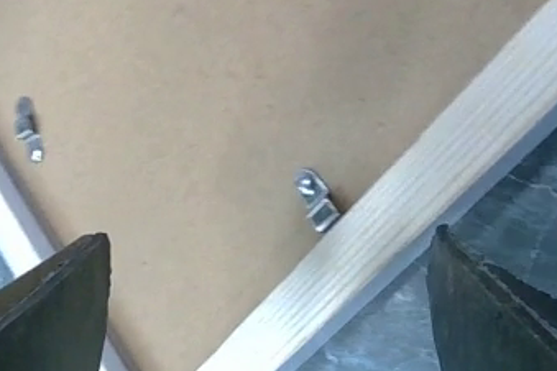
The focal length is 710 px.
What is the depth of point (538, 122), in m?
0.146
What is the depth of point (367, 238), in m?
0.169
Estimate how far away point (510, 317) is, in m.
0.097
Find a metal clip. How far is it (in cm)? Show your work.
Pixel: (311, 186)
Opposite edges: (304, 169), (328, 227)
Size in pixels = sqrt((328 - 304)**2 + (227 - 169)**2) = 63 px
Physical size ~ 1.6 cm
Distance = focal length * physical size / size in pixels = 710 * 1.6 / 63 = 18.0 cm
